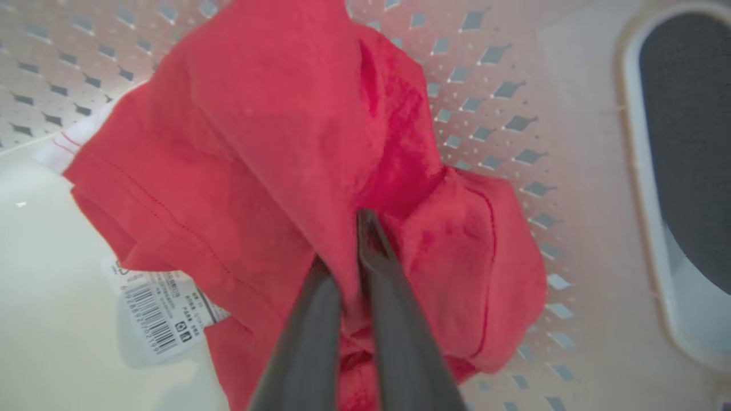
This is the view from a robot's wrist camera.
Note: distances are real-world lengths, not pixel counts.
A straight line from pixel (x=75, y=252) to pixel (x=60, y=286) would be 19 millimeters long.
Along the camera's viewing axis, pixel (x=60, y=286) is 133 millimeters out.
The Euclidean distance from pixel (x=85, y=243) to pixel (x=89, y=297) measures 28 millimeters.
